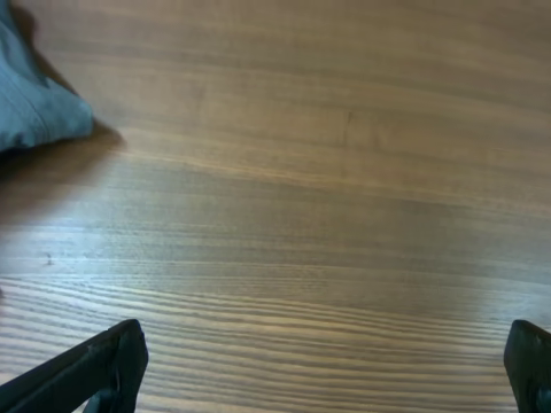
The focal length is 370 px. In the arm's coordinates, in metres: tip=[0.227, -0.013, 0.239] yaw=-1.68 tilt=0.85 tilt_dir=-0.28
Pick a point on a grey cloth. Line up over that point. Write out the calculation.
Grey cloth: pixel (21, 110)
Spot straight below the gripper: (273, 350)
Gap right in the picture: about -0.216 m
Gap up in the picture: about 0.177 m
Picture right, in the arm's axes = (cos(yaw), sin(yaw)) = (cos(-1.68), sin(-1.68)) = (-0.109, -0.994)
Picture up, in the arm's axes = (-sin(yaw), cos(yaw)) = (0.994, -0.109)
Move = gap right * picture right + gap up * picture up = -0.216 * (-0.109, -0.994) + 0.177 * (0.994, -0.109) = (0.199, 0.195) m
Goal = tip + move = (0.227, -0.013) + (0.199, 0.195) = (0.426, 0.182) m
Distance to move = sqrt(0.199^2 + 0.195^2) = 0.279 m
Lined up already (within 0.02 m)? 0.279 >= 0.02, so no
